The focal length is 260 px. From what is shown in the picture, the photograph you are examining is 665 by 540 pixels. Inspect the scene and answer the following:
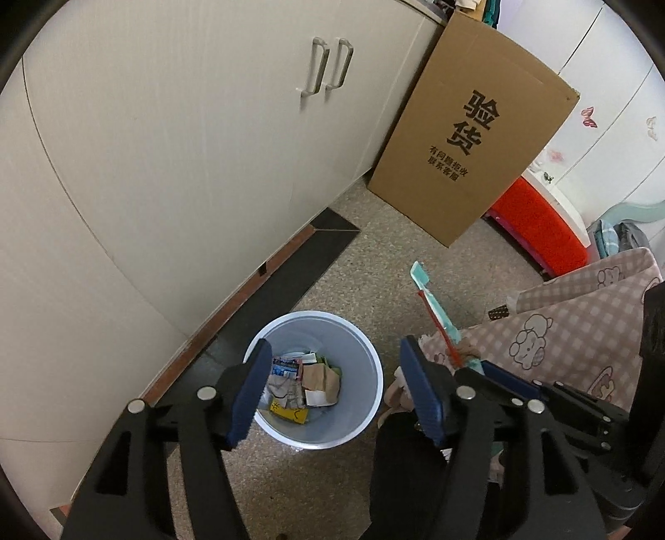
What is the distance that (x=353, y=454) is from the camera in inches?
22.50

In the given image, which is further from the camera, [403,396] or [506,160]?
[506,160]

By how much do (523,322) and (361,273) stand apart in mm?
573

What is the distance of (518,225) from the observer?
3.435 feet

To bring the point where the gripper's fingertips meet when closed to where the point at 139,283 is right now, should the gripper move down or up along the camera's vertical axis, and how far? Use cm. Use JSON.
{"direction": "up", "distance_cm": 2.6}

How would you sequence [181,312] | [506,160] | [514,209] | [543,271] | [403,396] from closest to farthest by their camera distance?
[181,312] < [403,396] < [506,160] < [514,209] < [543,271]

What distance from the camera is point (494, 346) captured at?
1.100 ft

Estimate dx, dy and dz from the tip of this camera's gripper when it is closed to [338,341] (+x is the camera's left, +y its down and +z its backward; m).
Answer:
(-0.008, 0.098, -0.391)

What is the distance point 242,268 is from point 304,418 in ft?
1.280

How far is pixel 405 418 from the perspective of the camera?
49.9 cm

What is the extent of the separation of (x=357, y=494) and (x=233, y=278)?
0.672 meters

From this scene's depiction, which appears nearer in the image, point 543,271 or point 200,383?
point 200,383

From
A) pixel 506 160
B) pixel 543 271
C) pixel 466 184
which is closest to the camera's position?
pixel 506 160

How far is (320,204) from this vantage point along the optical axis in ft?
2.527

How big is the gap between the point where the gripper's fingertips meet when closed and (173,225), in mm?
286

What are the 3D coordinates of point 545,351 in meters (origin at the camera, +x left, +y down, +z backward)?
(-0.280, 0.098, -0.243)

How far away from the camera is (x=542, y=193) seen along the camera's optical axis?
34.68 inches

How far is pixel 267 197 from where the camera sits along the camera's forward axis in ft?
1.542

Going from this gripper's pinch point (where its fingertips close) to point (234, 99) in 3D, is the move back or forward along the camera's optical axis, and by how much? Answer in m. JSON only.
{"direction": "forward", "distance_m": 0.098}

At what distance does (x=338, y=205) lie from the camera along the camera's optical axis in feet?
3.106

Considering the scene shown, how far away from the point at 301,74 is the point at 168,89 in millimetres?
208

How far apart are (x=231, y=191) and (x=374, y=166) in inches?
31.83

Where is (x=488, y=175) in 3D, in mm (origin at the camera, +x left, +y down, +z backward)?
(-513, -340, -693)

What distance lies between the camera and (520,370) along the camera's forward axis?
0.274m

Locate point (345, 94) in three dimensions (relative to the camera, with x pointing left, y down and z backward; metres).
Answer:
(-0.022, -0.365, -0.415)

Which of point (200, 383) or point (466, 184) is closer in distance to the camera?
point (200, 383)

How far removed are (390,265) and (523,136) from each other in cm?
64.3
